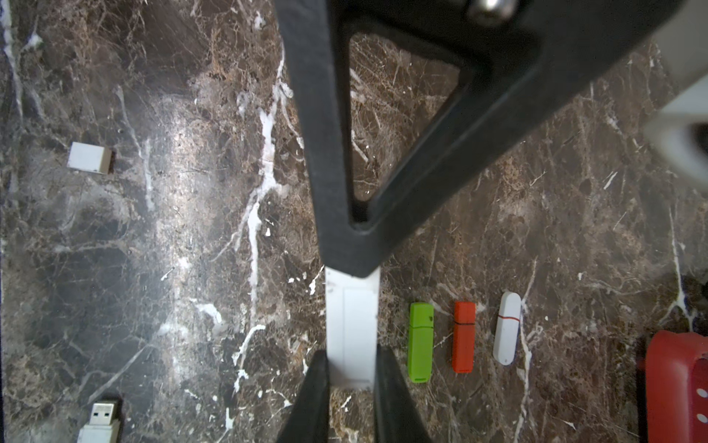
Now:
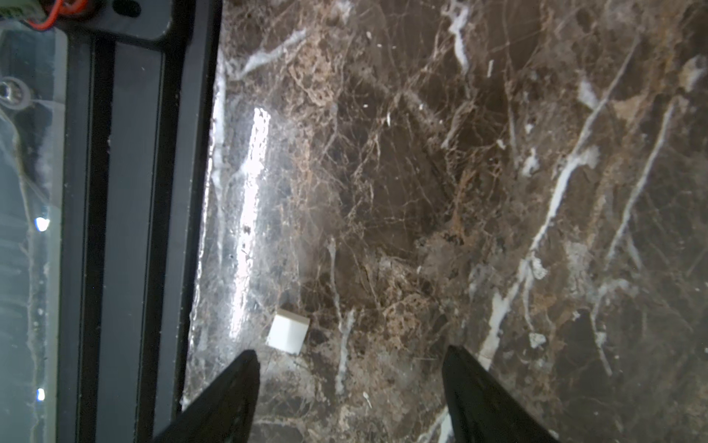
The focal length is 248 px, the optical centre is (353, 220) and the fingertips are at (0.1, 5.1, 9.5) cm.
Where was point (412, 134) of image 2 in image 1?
[167, 8]
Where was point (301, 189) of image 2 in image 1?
[85, 52]
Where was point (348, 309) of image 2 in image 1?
[144, 139]
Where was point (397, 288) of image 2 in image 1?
[181, 117]
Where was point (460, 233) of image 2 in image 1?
[220, 72]
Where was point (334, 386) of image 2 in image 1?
[145, 204]
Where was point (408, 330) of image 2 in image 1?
[198, 148]
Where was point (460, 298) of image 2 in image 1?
[234, 118]
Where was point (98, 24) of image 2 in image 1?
out of view
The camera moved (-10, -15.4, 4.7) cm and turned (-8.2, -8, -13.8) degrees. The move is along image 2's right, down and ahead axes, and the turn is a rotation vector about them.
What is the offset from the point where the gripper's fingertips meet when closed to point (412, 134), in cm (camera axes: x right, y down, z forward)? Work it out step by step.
Same point in image 1: (167, 8)
Lens distortion: small, but non-square pixels can throw off triangulation
Estimated depth ≈ 12.4 cm
Right of the camera ≈ 3.0 cm
Down from the camera ≈ -4.0 cm
From the fingertips = (right, down, depth) − fingertips = (3.0, -4.0, 12.4) − (0.1, 5.1, 9.5) = (2.9, -9.1, 2.9) cm
Between the fingers? no
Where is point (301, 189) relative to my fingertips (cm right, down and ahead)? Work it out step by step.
Same point in image 1: (85, 52)
Lens distortion: small
Corrected for the turn = (85, 52) rotated by (8.2, 8, 13.8) degrees = (172, -38)
Parallax in y = -38 − 189 = -227 px
Pixels from centre = -38 − 220 = -258 px
Depth = (focal length × move down − pixels from centre × move ahead) ÷ parallax = (248 × (-15.4) − (-258) × 4.7) ÷ (-227) = (-3819.2 − (-1212.6)) ÷ (-227) = -2606.6 ÷ (-227) = 11.5 cm
Right of the camera = (x − centre x) × depth ÷ focal length = (301 − 353) × 11.5 ÷ 248 = -2.4 cm
Down from the camera = (y − centre y) × depth ÷ focal length = (189 − 220) × 11.5 ÷ 248 = -1.4 cm
From the fingertips = (right, down, depth) − fingertips = (-2.4, -1.4, 11.5) − (0.1, 5.1, 9.5) = (-2.5, -6.5, 2.0) cm
Between the fingers? no
